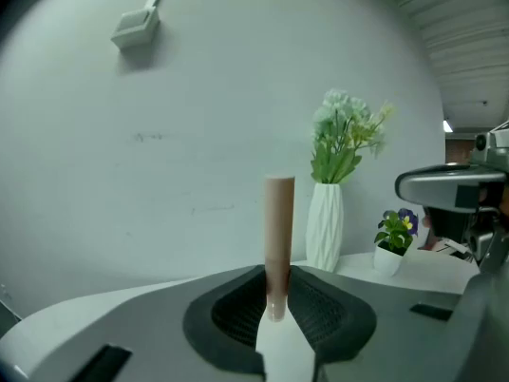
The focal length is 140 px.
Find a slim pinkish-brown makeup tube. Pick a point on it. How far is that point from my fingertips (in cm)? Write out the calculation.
Where the fingertips would meet: at (284, 262), depth ≈ 11.0 cm
Slim pinkish-brown makeup tube: at (279, 238), depth ≈ 8.7 cm
Ahead = object depth − fingertip depth = 8.7 − 11.0 = -2.3 cm
Right of the fingertips ≈ -0.5 cm
Down from the fingertips ≈ -2.7 cm
Distance = √(ahead² + right² + down²) = √((-2.3)² + (-0.5)² + (-2.7)²) = 3.6 cm
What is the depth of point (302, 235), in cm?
36.5
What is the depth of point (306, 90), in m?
0.296
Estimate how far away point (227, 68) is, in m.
0.231
